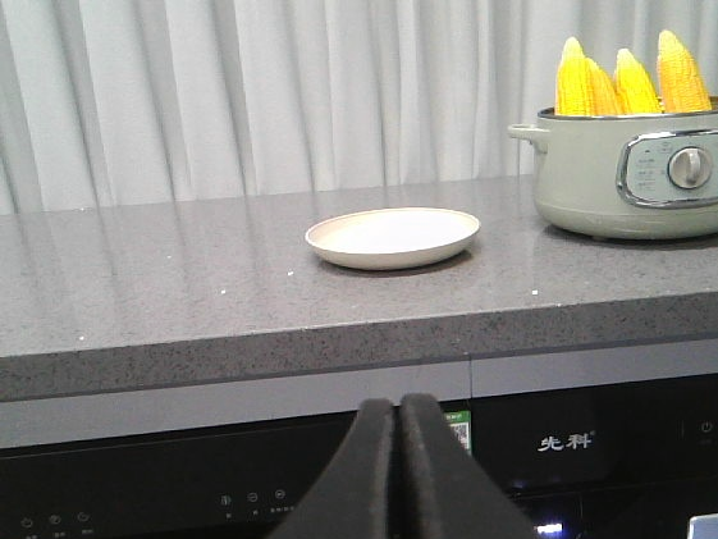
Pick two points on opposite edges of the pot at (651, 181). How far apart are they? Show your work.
Physical span ≈ 12.5 cm
Edge pixels: (647, 114), (656, 239)
Apparent span = √((656 - 647)² + (239 - 114)²) = 125 px
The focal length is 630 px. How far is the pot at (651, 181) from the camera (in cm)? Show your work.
Distance from the camera = focal length × physical span / apparent span = 630 × 12.5 / 125 = 63.0 cm
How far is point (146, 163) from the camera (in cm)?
109.8
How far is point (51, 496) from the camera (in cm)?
56.0
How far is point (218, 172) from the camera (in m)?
1.11
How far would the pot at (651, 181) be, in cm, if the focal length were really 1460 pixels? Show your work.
Distance from the camera = focal length × physical span / apparent span = 1460 × 12.5 / 125 = 146.0 cm
